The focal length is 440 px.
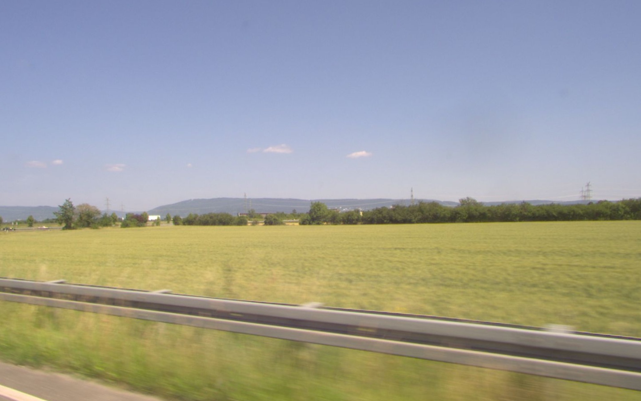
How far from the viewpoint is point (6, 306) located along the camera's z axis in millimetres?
5687

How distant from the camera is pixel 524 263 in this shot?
72.2 ft

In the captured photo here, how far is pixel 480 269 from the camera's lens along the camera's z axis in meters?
20.0

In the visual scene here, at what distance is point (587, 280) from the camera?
16829 mm

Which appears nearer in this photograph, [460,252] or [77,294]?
[77,294]

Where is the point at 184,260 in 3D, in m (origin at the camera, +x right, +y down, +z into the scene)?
(-8.33, 3.54, 26.06)

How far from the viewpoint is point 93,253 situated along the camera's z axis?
110 feet

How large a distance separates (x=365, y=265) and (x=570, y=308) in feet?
40.8

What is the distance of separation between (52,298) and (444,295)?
10839mm

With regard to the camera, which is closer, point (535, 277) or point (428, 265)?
point (535, 277)

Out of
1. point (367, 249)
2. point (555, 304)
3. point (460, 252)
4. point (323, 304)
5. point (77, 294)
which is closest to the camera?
point (77, 294)

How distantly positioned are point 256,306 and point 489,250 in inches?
942

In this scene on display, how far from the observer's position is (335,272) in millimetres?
20075

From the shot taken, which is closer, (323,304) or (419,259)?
(323,304)

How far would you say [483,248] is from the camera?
32.2m

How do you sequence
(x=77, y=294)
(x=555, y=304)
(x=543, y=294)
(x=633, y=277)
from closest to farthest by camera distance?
(x=77, y=294), (x=555, y=304), (x=543, y=294), (x=633, y=277)

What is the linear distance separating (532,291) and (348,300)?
6.61 meters

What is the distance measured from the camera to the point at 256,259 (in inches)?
1020

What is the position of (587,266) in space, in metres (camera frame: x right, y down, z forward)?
(12.10, 2.94, 20.96)

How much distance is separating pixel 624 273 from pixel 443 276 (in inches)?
287

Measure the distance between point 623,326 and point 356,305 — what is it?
5.49 metres

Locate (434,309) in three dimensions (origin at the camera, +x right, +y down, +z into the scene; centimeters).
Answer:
(267, 248, 1050)

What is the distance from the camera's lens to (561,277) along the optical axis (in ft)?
57.5
